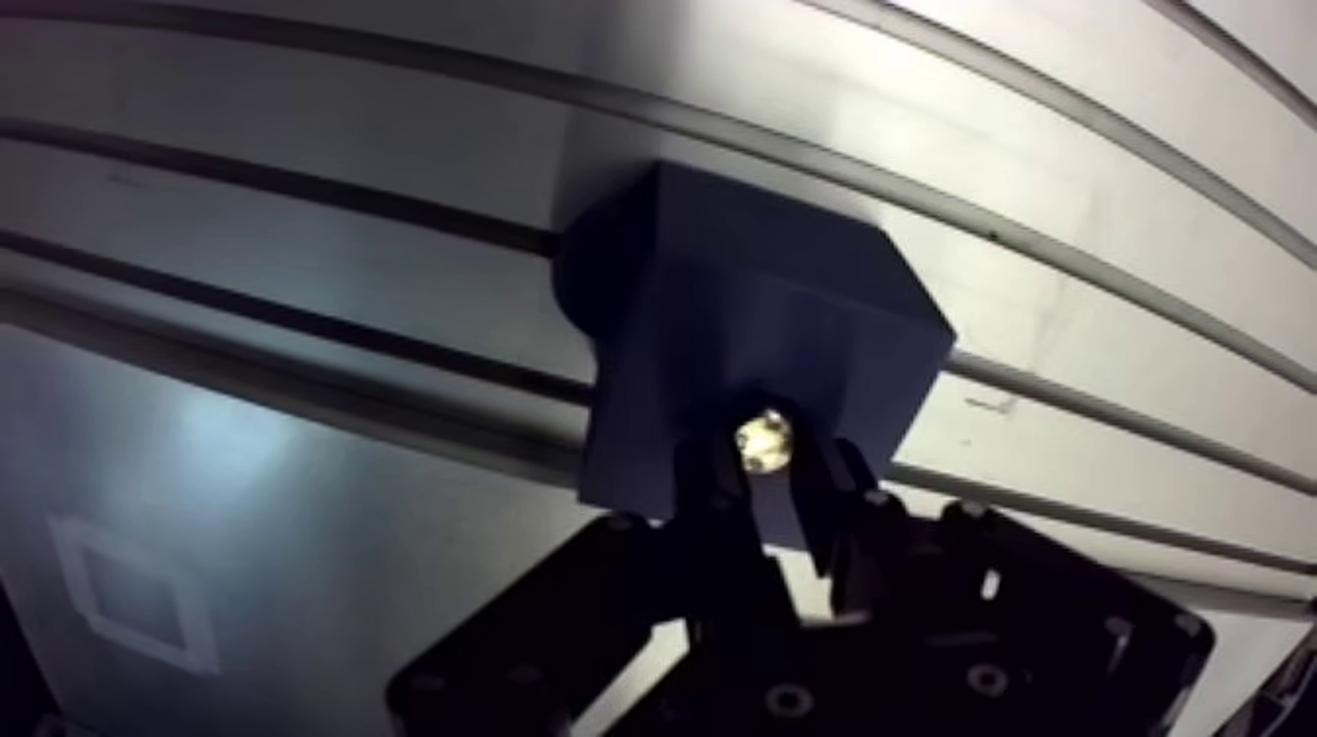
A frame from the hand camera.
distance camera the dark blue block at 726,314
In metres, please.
Looks like 0.165 metres.
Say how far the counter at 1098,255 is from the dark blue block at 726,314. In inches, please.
roughly 6.2 inches
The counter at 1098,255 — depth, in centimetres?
That's 22.4 centimetres.
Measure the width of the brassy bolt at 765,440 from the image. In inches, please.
It measures about 0.5 inches.
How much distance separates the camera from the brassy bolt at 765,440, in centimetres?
About 17.4 centimetres from the camera.
